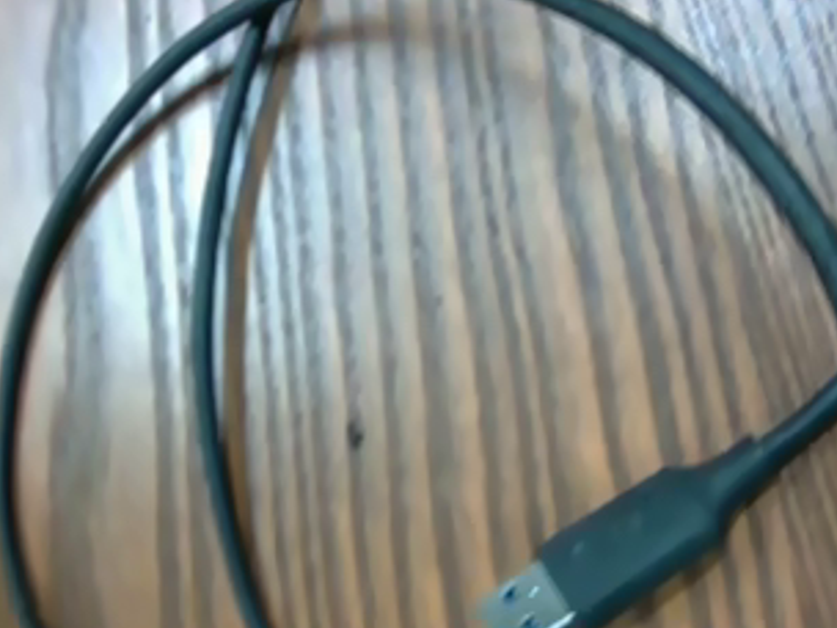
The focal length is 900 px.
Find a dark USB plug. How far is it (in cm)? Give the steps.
Location: (642, 538)
Edge pixels: (599, 509), (651, 590)
Size in the image = √((651 - 599)² + (590 - 509)²) = 96 px
True size ≈ 1.4 cm
Depth = focal length × true size / size in the image = 900 × 1.4 / 96 = 13.1 cm
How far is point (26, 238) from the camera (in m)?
0.191
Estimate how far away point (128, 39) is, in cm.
18.2
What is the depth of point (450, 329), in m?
0.153
